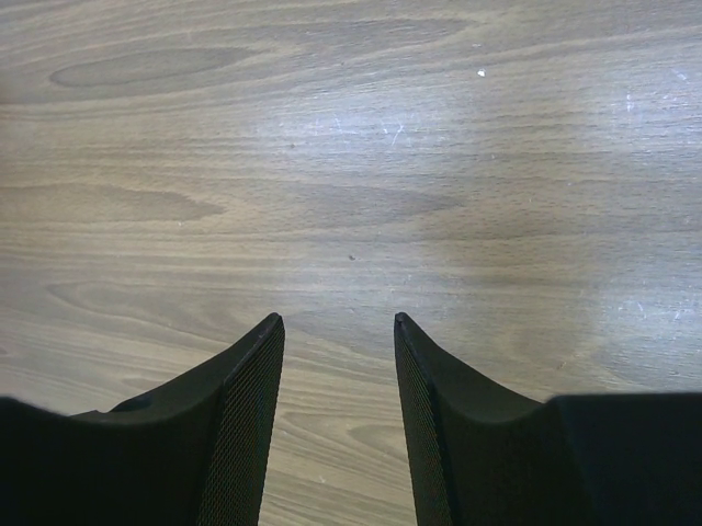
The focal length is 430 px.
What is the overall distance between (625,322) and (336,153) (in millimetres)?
149

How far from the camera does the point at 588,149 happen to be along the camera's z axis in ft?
0.55

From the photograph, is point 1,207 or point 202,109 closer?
point 202,109

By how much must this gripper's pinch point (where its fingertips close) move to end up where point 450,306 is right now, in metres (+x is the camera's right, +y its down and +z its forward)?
(0.052, 0.000, 0.059)

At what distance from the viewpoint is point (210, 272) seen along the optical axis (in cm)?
26.2

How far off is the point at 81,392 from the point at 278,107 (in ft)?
0.97

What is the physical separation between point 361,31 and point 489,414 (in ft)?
0.59

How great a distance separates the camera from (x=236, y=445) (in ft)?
0.29

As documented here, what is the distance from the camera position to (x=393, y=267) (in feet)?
0.70

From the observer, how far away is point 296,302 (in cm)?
24.2

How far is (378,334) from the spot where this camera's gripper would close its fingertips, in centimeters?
8.2

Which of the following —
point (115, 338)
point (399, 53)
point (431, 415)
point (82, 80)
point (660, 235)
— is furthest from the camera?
point (115, 338)

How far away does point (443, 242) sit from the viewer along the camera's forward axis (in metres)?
0.20

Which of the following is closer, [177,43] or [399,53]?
[399,53]

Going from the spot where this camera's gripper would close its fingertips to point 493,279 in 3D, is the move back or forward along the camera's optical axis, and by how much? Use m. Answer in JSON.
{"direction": "forward", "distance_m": 0.047}

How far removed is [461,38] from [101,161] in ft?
0.76

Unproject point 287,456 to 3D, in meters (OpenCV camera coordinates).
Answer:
(-0.043, 0.123, 0.277)

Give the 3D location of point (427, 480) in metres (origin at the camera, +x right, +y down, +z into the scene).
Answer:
(0.014, 0.042, 0.084)

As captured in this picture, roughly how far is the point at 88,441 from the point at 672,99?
197 mm

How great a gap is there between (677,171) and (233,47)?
20.6cm

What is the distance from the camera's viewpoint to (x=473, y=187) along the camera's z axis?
189 millimetres

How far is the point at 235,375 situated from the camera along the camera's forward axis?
91mm

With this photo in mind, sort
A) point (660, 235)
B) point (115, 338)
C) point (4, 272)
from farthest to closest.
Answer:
1. point (4, 272)
2. point (115, 338)
3. point (660, 235)

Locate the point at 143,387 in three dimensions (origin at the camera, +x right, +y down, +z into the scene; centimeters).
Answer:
(-15.7, 9.1, 31.7)

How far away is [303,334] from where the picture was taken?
246mm

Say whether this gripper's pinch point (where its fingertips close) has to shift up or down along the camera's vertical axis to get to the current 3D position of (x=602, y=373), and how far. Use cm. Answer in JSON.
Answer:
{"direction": "down", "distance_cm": 2.8}

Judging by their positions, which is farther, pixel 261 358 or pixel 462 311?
pixel 462 311
